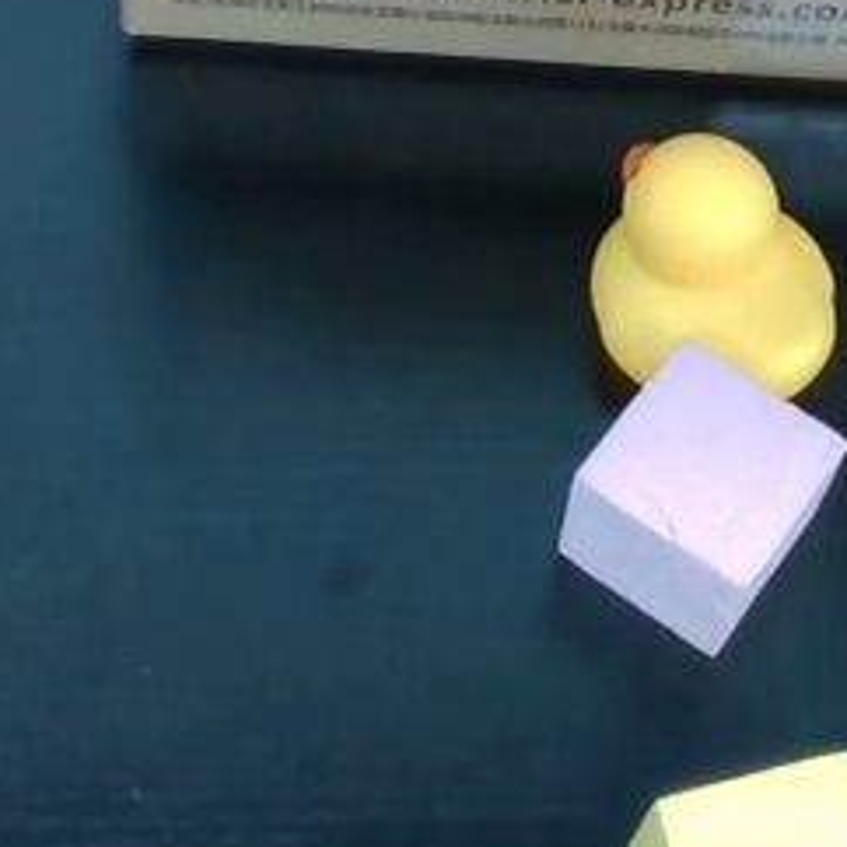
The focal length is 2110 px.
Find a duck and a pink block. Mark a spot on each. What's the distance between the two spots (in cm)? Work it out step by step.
Duck: pixel (701, 264), depth ≈ 40.7 cm
Pink block: pixel (701, 484), depth ≈ 38.0 cm
Gap in the image plane ≈ 4.0 cm
Depth gap = 40.7 − 38.0 = 2.7 cm
Distance = √(gap in the image plane² + depth gap²) = √(4.0² + 2.7²) = 4.8 cm
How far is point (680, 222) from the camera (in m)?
0.405
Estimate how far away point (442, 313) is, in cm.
43.4
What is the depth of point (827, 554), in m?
0.414
